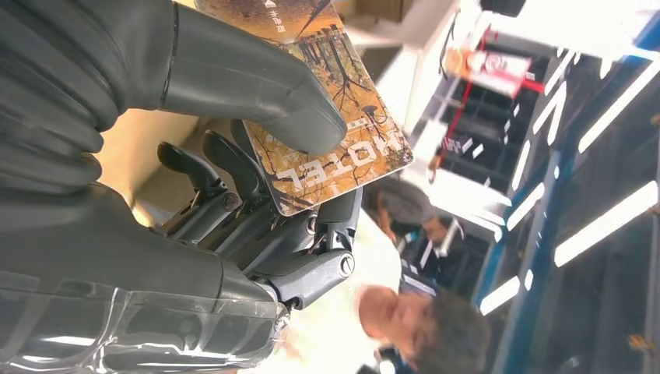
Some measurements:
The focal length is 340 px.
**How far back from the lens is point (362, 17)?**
76.2cm

